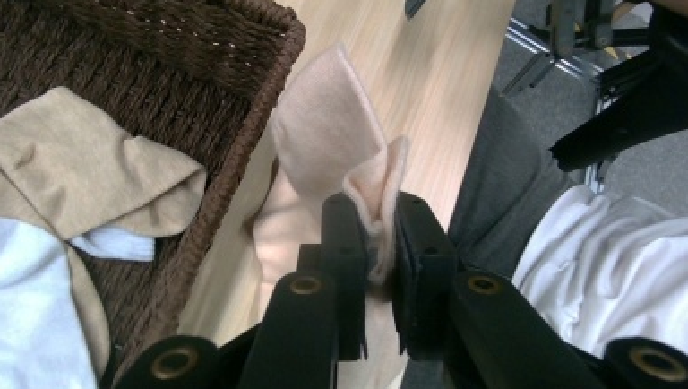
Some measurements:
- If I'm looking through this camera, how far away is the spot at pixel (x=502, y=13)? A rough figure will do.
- ~0.39 metres
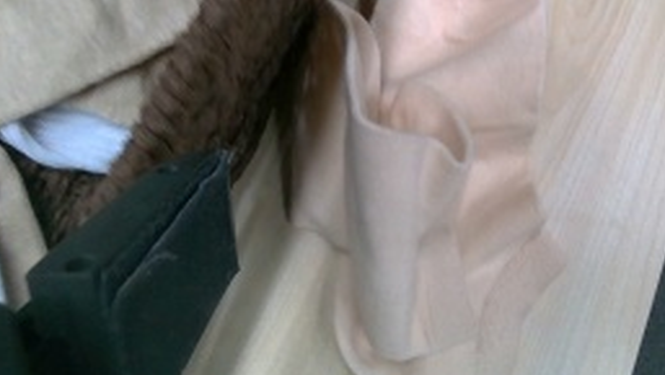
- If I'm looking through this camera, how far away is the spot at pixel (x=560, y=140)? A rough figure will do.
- ~0.23 metres
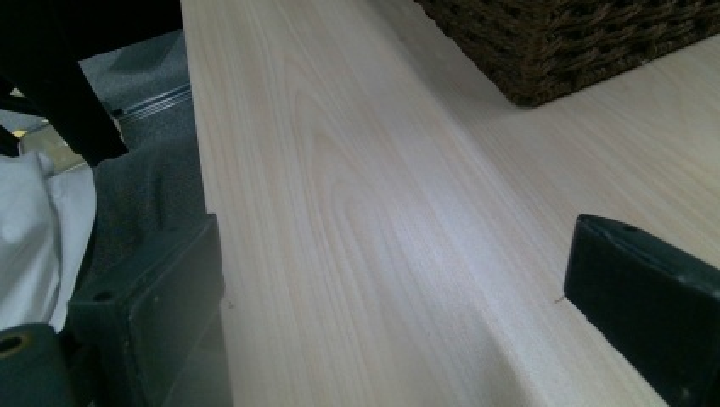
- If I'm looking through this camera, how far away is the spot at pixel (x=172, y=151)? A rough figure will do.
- ~0.31 metres
